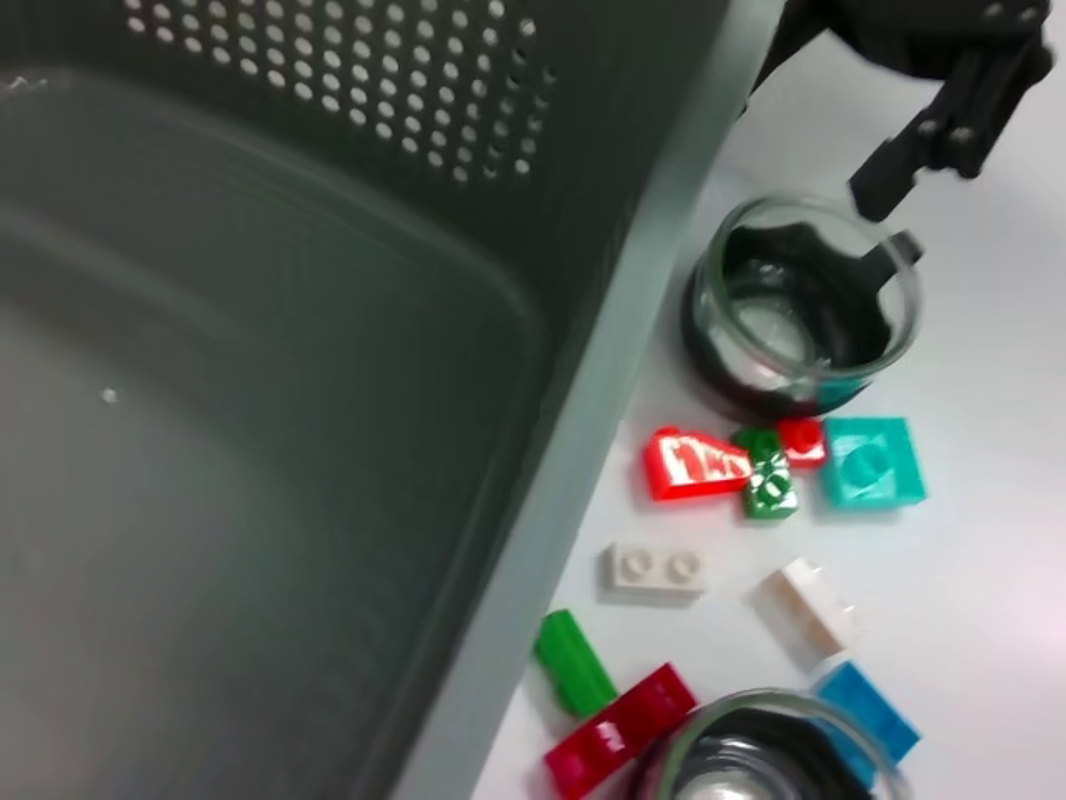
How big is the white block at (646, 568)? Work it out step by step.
Real span ~ 3.1 cm
Opposite edges: (608, 567), (702, 571)
Span in pixels = sqrt((702 - 608)**2 + (571 - 567)**2) = 94 px
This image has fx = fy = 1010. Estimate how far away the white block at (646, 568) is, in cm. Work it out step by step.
Depth = focal length * real span / span in pixels = 1010 * 3.1 / 94 = 33.3 cm
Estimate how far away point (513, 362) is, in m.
0.36
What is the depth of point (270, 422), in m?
0.33
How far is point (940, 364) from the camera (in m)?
0.40
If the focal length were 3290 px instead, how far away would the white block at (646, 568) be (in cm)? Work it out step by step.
Depth = focal length * real span / span in pixels = 3290 * 3.1 / 94 = 108.5 cm
